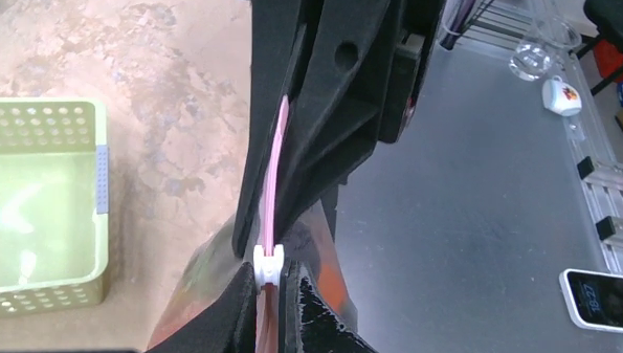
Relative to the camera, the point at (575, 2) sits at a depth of 1.842m.
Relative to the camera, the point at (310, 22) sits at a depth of 0.150m.
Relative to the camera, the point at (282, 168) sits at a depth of 0.155m.
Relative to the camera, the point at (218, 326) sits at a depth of 0.088m.
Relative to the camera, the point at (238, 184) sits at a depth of 0.558m.
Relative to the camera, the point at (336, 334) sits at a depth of 0.085m.
